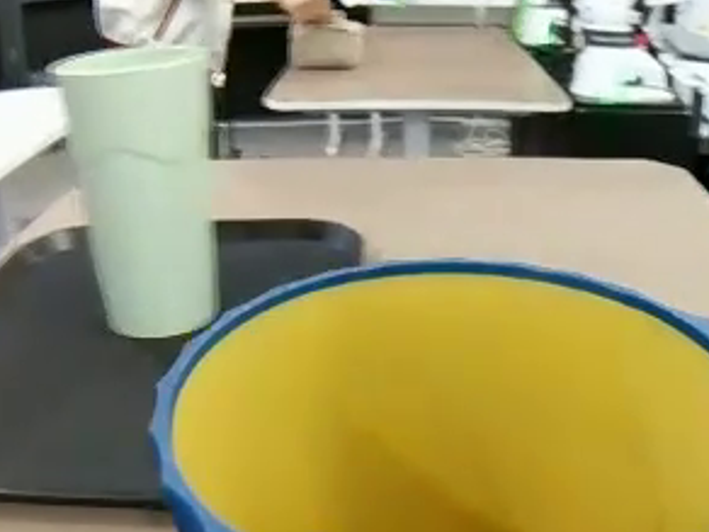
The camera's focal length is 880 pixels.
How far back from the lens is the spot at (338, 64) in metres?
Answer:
2.075 m from the camera.
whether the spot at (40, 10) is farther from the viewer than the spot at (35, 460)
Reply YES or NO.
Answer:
YES
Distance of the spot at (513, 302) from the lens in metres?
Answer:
Roughly 0.125 m from the viewpoint.
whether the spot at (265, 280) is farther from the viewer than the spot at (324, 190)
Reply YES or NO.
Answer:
NO
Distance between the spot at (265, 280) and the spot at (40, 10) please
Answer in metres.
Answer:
Close to 5.129 m.
